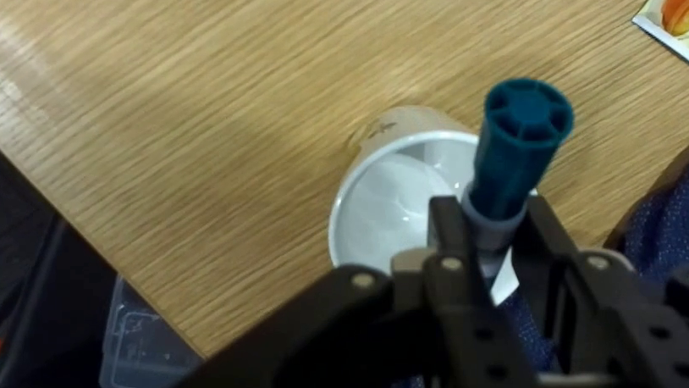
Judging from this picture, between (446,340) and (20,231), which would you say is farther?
(20,231)

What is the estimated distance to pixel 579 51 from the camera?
33.4 centimetres

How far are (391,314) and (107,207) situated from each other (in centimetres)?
27.2

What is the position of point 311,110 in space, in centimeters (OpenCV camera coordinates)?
(-1.8, -4.6, 33.8)

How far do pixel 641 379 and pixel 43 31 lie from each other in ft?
1.045

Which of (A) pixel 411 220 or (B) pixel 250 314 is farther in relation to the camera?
(B) pixel 250 314

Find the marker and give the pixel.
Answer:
[511,172]

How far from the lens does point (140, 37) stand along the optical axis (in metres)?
0.320

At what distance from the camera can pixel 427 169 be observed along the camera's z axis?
27.8 centimetres

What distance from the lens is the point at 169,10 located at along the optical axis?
316mm

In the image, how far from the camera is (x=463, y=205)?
0.511 ft

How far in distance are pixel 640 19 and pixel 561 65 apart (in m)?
0.048

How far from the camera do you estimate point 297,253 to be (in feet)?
1.213

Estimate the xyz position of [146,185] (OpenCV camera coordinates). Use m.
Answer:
(-0.109, -0.005, 0.349)

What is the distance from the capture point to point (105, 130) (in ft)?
1.104

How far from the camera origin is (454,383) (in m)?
0.089

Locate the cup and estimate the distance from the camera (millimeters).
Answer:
(385, 197), 272 millimeters

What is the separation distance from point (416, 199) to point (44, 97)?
0.662 ft
